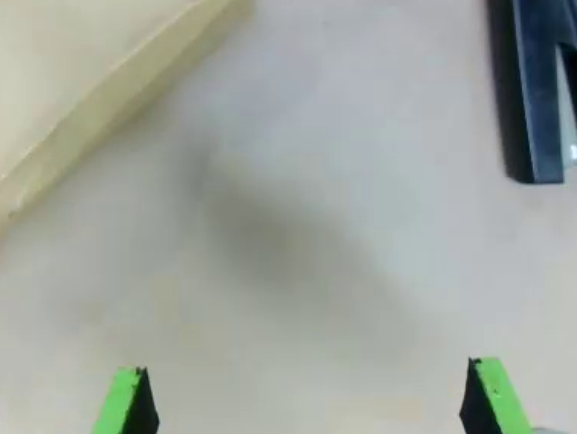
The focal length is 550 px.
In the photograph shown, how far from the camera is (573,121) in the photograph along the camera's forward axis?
23.4cm

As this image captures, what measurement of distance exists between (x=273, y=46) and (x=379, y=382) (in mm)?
167

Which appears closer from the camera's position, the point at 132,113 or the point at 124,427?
the point at 124,427

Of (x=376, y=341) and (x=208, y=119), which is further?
(x=376, y=341)

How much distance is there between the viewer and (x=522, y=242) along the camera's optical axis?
0.263 meters

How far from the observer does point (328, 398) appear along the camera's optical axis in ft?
0.867

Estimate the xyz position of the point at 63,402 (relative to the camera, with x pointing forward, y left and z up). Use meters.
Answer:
(0.248, 0.111, -0.091)

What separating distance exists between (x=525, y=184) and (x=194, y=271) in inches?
6.19

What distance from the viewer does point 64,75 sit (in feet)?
0.727

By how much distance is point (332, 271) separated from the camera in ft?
0.829

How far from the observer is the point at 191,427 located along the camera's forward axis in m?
0.258

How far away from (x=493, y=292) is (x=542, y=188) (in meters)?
0.058

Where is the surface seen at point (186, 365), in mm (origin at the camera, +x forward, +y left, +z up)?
(252, 48, -70)

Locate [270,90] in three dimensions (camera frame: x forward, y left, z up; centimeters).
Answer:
(23.5, 0.7, 5.4)

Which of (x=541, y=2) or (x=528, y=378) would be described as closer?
(x=541, y=2)

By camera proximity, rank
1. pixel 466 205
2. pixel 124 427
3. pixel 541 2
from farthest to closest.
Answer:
pixel 466 205 → pixel 541 2 → pixel 124 427

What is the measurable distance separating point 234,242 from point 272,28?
0.311 feet

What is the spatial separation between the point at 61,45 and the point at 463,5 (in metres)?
0.182

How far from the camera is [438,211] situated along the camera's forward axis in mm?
255

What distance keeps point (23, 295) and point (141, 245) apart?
0.062m

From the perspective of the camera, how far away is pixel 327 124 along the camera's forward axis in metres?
0.241

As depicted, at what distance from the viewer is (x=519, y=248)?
0.864 ft

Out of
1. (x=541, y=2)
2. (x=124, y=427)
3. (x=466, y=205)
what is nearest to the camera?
(x=124, y=427)
